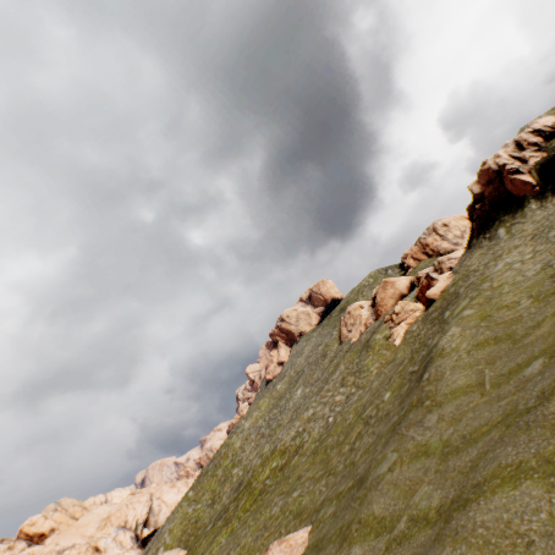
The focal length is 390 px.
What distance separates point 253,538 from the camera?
2767cm

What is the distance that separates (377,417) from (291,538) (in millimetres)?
10271

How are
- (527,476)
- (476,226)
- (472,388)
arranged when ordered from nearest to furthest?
(527,476) < (472,388) < (476,226)

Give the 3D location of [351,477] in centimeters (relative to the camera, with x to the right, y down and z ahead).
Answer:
(380, 1030, 2047)

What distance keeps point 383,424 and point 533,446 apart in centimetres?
1684

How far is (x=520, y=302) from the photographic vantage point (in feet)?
61.5

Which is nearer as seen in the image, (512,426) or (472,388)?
(512,426)

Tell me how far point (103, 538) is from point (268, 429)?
119 feet

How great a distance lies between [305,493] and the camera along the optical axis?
90.8 ft

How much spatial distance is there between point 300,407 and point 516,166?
51.3m

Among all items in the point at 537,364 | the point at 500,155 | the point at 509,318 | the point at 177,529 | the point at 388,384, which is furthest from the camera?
the point at 177,529

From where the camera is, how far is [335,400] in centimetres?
5259

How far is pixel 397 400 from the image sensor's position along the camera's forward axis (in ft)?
81.7

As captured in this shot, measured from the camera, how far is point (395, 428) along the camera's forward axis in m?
18.4

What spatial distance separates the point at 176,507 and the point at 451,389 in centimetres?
7525

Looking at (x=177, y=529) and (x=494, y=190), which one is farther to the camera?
(x=177, y=529)

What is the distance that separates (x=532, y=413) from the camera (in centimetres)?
895

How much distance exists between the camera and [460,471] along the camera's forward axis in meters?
10.4

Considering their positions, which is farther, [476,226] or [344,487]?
[476,226]

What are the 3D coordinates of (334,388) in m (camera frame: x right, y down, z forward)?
(8.28, 16.16, 57.65)

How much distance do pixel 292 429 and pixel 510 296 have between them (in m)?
42.6

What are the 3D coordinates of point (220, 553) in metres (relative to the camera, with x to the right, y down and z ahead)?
(-4.64, 22.43, 32.34)

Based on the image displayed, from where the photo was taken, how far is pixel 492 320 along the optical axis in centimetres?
1902
